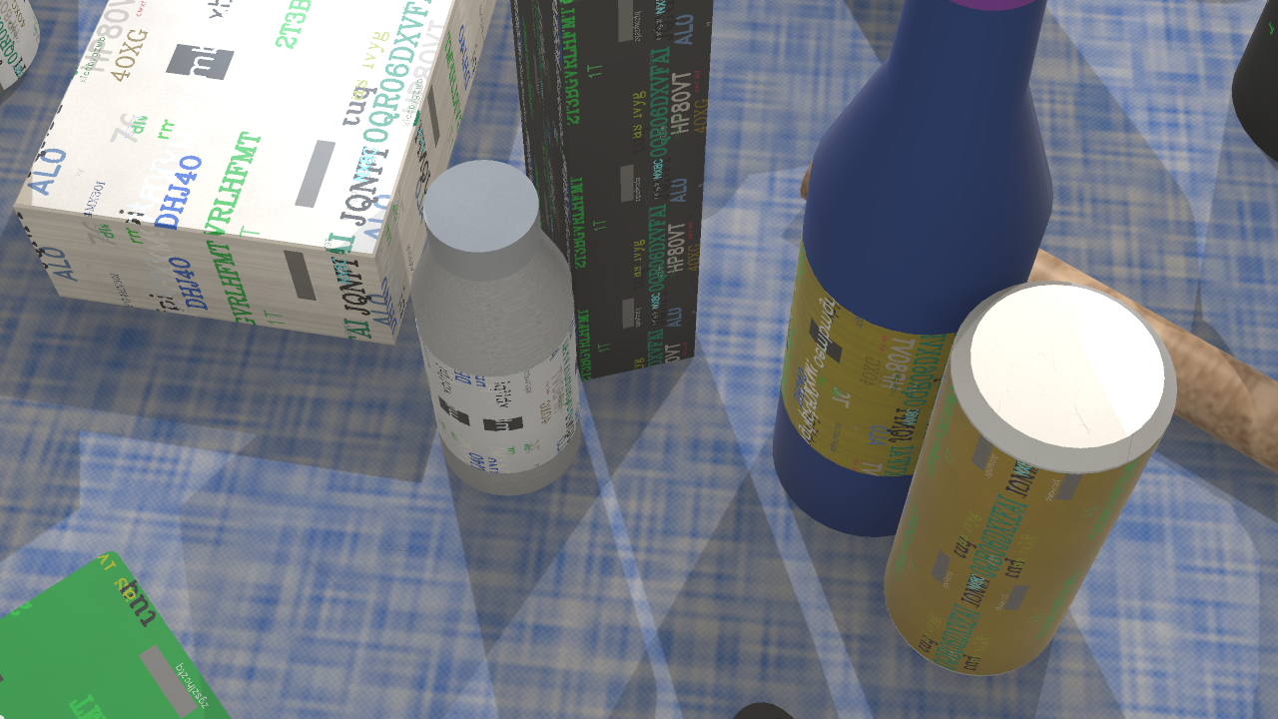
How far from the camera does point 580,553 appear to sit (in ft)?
1.68

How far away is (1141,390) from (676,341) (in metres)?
0.18

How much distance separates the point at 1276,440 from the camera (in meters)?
0.51

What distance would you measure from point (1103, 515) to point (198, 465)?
0.28m

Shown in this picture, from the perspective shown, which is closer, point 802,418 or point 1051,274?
point 802,418

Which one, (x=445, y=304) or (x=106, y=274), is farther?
(x=106, y=274)

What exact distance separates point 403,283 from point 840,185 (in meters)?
0.20

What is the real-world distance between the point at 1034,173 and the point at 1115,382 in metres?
0.05

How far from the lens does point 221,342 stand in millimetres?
552

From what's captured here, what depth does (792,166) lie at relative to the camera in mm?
591

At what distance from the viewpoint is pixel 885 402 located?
446 millimetres

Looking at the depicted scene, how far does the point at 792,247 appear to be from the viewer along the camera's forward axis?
1.877ft

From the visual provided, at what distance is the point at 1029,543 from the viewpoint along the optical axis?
1.348ft

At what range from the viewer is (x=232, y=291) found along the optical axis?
53.8 centimetres

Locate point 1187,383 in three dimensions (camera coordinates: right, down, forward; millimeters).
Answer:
(171, 8, 518)

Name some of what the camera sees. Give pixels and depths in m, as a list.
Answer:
- bottle (496, 331): 0.446 m

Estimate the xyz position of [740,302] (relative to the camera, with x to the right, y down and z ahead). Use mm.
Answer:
(34, -19, 560)
